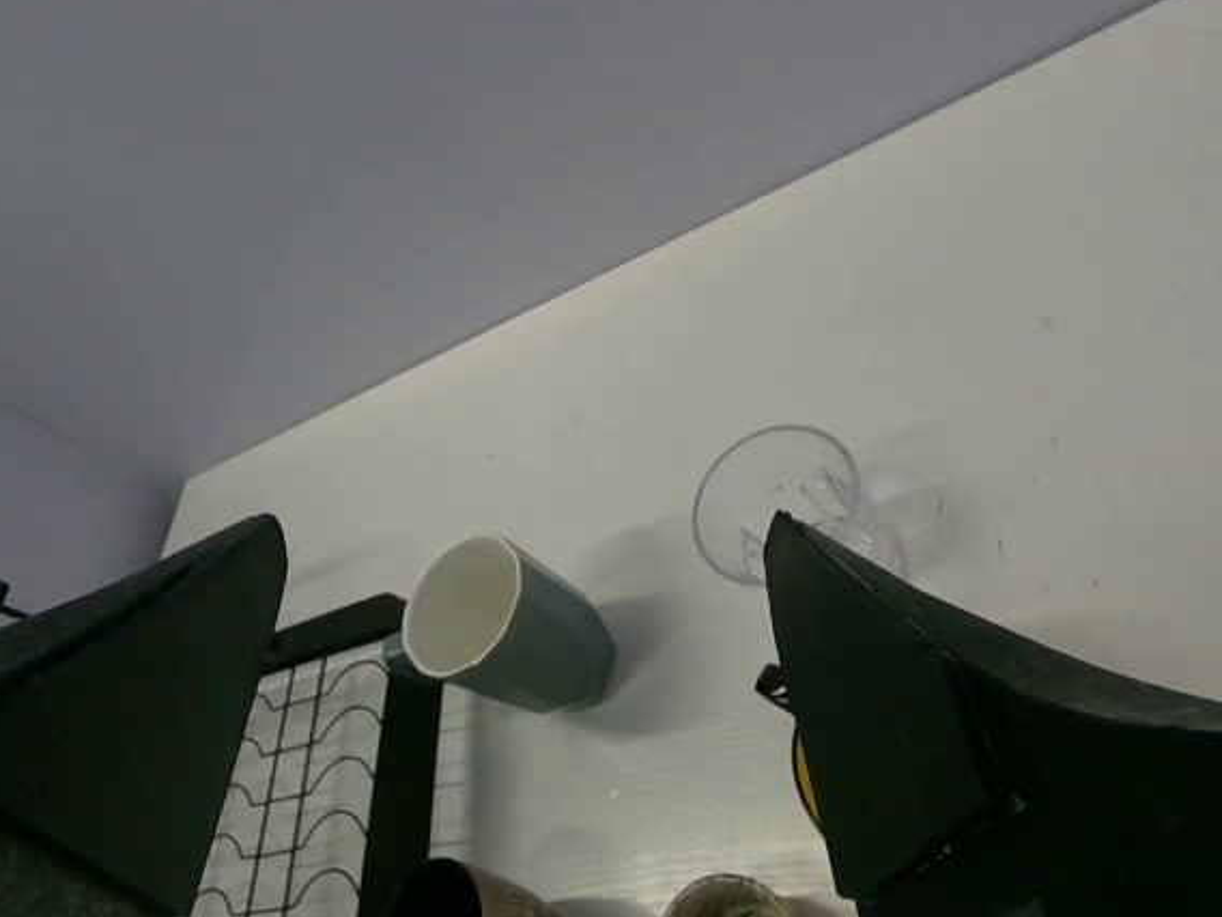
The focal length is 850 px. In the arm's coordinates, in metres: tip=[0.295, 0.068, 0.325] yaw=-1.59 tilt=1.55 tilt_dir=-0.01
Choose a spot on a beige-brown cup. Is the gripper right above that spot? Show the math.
Beige-brown cup: pixel (455, 909)
Going straight down, the gripper lands at: (1006, 858)
Offset right in the picture ≈ -0.255 m
Offset up in the picture ≈ -0.003 m
Picture right, in the arm's axes = (cos(yaw), sin(yaw)) = (cos(-1.59), sin(-1.59)) = (-0.019, -1.000)
Picture up, in the arm's axes = (-sin(yaw), cos(yaw)) = (1.000, -0.019)
Move = offset right × picture right + offset up × picture up = -0.255 × (-0.019, -1.000) + (-0.003) × (1.000, -0.019) = (0.002, 0.255) m
Goal = tip + move = (0.295, 0.068) + (0.002, 0.255) = (0.297, 0.323) m
Length of the move = √(0.002² + 0.255²) = 0.255 m
Lined up (within 0.02 m)? 0.255 ≥ 0.02, so no
